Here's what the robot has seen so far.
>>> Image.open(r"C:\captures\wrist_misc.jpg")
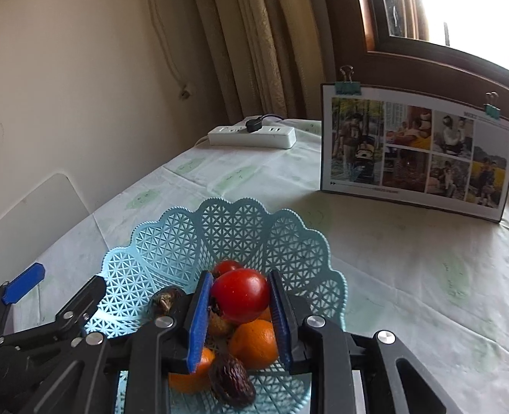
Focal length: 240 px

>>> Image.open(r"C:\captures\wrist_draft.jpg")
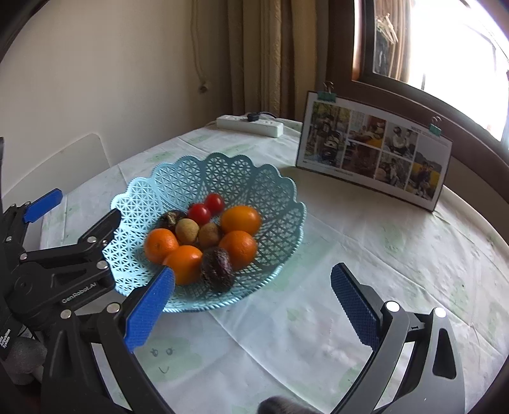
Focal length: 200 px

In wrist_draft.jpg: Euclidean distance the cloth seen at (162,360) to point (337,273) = 15.7 cm
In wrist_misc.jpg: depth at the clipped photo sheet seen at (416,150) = 23.2 cm
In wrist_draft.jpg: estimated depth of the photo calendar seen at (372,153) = 27.5 cm
